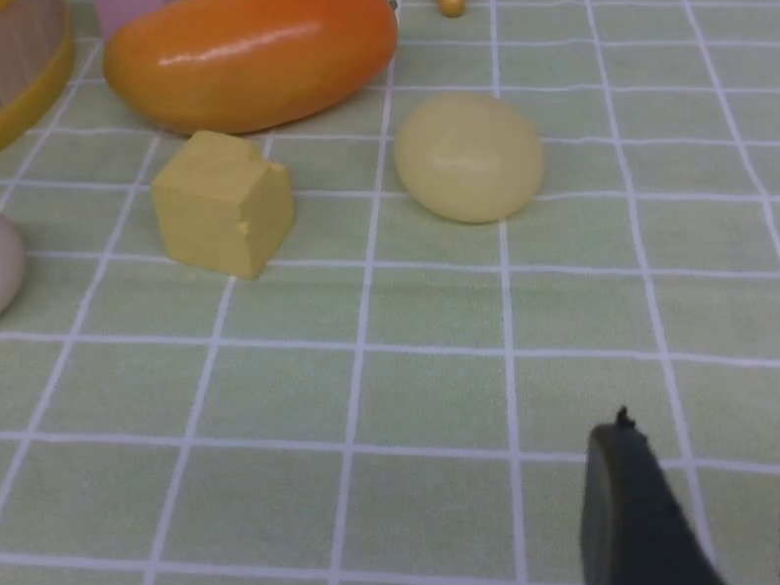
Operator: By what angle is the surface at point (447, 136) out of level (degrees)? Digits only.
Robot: 29
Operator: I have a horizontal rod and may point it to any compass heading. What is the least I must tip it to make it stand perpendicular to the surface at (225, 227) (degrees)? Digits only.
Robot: 1
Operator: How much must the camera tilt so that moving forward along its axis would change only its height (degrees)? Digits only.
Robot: 45
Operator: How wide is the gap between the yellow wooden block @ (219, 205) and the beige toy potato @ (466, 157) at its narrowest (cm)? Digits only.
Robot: 4
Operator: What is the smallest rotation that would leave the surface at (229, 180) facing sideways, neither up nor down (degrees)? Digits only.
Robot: 88
